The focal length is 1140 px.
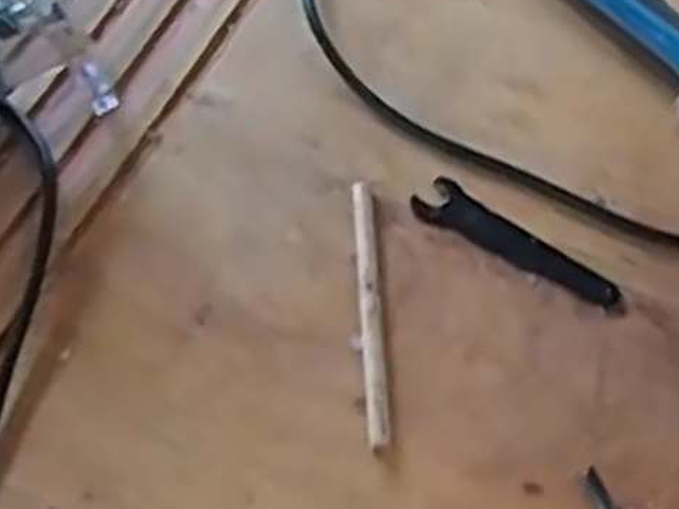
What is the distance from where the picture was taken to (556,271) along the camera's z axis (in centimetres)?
56.2

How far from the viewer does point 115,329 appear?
0.554 metres

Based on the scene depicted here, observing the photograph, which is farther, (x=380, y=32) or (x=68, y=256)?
(x=380, y=32)

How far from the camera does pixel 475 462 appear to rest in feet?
1.678

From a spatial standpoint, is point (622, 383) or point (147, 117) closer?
point (622, 383)

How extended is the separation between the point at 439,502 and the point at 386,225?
148 mm

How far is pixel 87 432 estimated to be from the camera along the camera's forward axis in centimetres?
52.9

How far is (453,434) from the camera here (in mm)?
519

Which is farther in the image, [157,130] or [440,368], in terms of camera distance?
[157,130]

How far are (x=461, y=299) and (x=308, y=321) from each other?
0.075 meters

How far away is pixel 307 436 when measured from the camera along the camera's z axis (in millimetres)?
522

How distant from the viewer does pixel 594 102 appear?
2.018 ft

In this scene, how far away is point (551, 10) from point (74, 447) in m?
0.355

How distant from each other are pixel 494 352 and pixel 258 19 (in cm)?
24.4

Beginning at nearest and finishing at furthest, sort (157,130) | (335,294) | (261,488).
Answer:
(261,488) < (335,294) < (157,130)

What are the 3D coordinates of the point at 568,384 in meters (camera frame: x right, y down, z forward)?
(0.107, 0.061, 0.530)

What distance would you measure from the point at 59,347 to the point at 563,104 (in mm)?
291

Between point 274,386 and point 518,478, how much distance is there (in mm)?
121

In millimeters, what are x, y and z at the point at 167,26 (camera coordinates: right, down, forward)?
(-99, -131, 666)

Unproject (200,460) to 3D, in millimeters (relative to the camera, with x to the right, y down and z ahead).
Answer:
(-62, 93, 517)

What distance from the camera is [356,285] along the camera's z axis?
56.4cm

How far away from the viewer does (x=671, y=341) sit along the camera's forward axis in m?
0.541

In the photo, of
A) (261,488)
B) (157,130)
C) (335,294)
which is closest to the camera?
(261,488)
